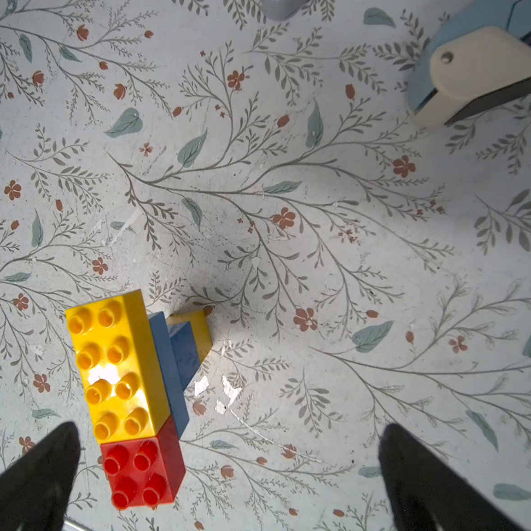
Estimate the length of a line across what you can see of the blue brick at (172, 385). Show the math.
Real span ≈ 6.4 cm
Edges: (155, 312), (184, 430)
Apparent span = √((184 − 155)² + (430 − 312)²) = 122 px
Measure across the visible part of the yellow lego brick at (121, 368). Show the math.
Real span ≈ 3.6 cm
Edges: (82, 379), (157, 360)
Apparent span = √((157 − 82)² + (379 − 360)²) = 77 px
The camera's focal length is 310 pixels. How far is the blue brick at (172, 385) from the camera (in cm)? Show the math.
Distance = focal length × real span / apparent span = 310 × 6.4 / 122 = 16.3 cm
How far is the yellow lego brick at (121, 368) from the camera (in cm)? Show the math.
Distance = focal length × real span / apparent span = 310 × 3.6 / 77 = 14.5 cm
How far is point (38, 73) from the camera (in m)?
0.263
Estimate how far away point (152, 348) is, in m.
0.154
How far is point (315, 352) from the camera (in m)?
0.242
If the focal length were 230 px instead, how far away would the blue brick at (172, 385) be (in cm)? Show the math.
Distance = focal length × real span / apparent span = 230 × 6.4 / 122 = 12.1 cm
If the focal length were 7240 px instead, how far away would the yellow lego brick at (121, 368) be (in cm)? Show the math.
Distance = focal length × real span / apparent span = 7240 × 3.6 / 77 = 338.5 cm
